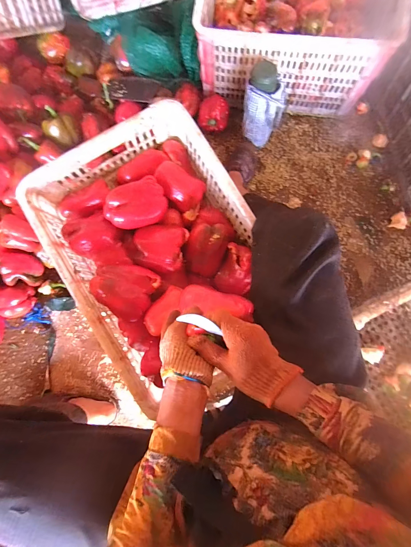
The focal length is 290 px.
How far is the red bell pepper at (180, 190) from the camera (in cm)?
63.5
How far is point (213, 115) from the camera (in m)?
0.898
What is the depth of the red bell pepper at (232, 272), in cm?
59.6
